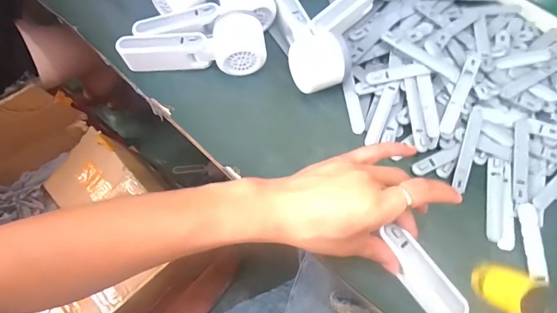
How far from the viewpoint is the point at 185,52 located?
1.318 ft

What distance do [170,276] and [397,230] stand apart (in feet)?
1.411

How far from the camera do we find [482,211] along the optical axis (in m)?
0.391

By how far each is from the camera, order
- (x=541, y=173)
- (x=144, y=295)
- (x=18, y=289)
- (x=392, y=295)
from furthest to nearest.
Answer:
(x=144, y=295)
(x=541, y=173)
(x=392, y=295)
(x=18, y=289)

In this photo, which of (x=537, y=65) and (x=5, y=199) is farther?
(x=5, y=199)

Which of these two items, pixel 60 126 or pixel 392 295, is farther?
pixel 60 126

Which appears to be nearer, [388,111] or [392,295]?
[392,295]

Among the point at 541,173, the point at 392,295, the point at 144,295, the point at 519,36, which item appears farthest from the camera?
the point at 144,295

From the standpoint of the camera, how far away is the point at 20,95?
49.8cm

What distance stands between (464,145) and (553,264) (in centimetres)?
14.2

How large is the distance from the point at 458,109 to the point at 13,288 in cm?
45.1

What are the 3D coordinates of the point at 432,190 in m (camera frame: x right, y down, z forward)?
(0.120, 0.027, 0.286)

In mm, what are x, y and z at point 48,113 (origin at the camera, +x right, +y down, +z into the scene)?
(-378, -71, 555)

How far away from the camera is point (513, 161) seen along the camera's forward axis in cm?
40.1

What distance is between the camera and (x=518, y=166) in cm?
39.9

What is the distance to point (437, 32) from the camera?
443 mm

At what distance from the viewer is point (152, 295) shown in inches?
23.34

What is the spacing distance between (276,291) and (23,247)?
0.380 m

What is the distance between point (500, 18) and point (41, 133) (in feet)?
2.375

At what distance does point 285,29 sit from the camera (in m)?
0.437

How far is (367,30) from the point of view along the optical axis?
0.451 metres

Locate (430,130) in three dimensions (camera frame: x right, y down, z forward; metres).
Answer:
(0.166, -0.029, 0.404)

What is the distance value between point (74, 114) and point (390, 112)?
0.535 m
